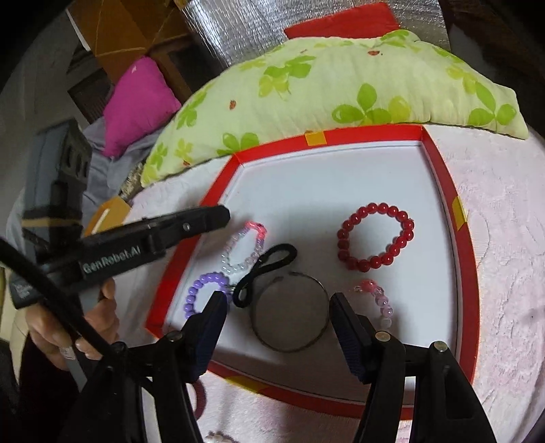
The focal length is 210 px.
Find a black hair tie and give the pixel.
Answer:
(265, 269)

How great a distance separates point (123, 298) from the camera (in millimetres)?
264

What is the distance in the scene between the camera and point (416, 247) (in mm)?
135

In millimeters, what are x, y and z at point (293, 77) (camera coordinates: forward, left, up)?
(258, -27, 259)

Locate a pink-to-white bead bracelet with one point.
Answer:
(243, 249)

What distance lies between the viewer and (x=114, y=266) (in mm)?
77

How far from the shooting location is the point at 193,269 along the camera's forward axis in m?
0.221

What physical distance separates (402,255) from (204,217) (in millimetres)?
148

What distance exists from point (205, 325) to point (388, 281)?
0.398 ft

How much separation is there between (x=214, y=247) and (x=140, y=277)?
0.155 meters

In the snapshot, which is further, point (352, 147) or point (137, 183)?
point (137, 183)

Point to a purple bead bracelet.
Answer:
(204,293)

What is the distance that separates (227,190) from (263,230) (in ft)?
0.362

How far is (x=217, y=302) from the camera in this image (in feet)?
0.344

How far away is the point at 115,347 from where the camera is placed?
6.1 centimetres

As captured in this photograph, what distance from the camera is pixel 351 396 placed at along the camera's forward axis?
0.329ft

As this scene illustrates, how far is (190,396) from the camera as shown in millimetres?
139

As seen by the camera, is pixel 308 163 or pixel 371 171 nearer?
pixel 371 171

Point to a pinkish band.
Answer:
(201, 395)

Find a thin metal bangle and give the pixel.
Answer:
(289,346)

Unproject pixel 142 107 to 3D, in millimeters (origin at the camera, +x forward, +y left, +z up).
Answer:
(529, 483, 479)

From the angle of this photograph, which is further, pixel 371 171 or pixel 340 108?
pixel 340 108

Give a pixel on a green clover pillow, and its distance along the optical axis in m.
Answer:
(340,89), 0.229 m
